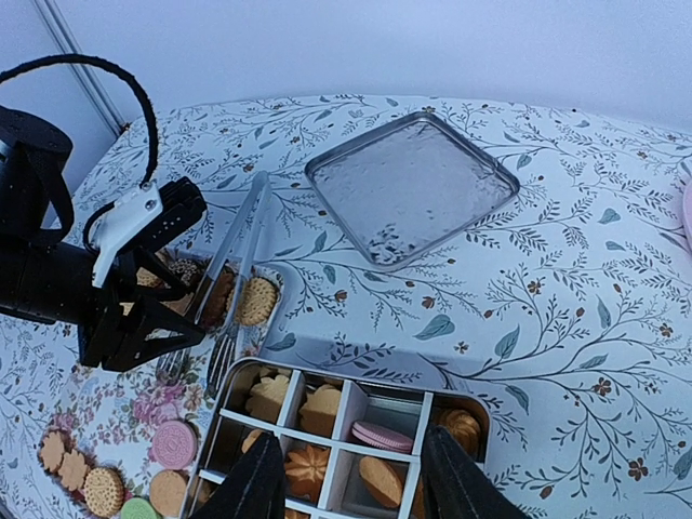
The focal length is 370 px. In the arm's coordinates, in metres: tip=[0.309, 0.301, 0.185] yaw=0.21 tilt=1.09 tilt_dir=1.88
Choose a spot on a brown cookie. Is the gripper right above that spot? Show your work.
Brown cookie: at (104, 491)
Where the gripper would land: (395, 470)
Gap right in the picture ~ -0.260 m
Gap up in the picture ~ -0.038 m
Picture right, in the arm's axes = (cos(yaw), sin(yaw)) = (cos(0.21), sin(0.21)) = (0.978, 0.208)
Picture up, in the arm's axes = (-sin(yaw), cos(yaw)) = (-0.208, 0.978)
Move = gap right * picture right + gap up * picture up = -0.260 * (0.978, 0.208) + (-0.038) * (-0.208, 0.978) = (-0.246, -0.091) m
Target = tip + move = (0.309, 0.301) + (-0.246, -0.091) = (0.063, 0.210) m
Distance to move = sqrt((-0.246)**2 + (-0.091)**2) = 0.262 m
Lined up (within 0.02 m)? 0.262 >= 0.02, so no
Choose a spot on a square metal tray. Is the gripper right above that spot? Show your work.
Square metal tray: at (407, 184)
Where the gripper would land: (395, 470)
Gap right in the picture ~ 0.034 m
Gap up in the picture ~ 0.279 m
Picture right, in the arm's axes = (cos(yaw), sin(yaw)) = (cos(0.21), sin(0.21)) = (0.978, 0.208)
Picture up, in the arm's axes = (-sin(yaw), cos(yaw)) = (-0.208, 0.978)
Move = gap right * picture right + gap up * picture up = 0.034 * (0.978, 0.208) + 0.279 * (-0.208, 0.978) = (-0.025, 0.280) m
Target = tip + move = (0.309, 0.301) + (-0.025, 0.280) = (0.284, 0.581) m
Distance to move = sqrt((-0.025)**2 + 0.280**2) = 0.281 m
Lined up (within 0.02 m)? 0.281 >= 0.02, so no
